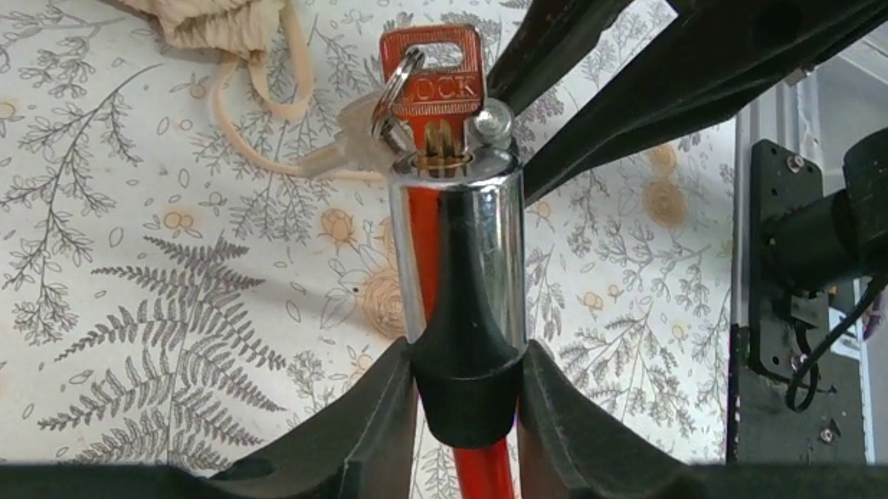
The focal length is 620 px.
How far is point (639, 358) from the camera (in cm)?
40.0
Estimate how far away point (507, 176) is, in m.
0.109
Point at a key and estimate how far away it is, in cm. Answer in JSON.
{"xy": [442, 98], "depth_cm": 10.9}
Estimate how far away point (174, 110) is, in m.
0.332
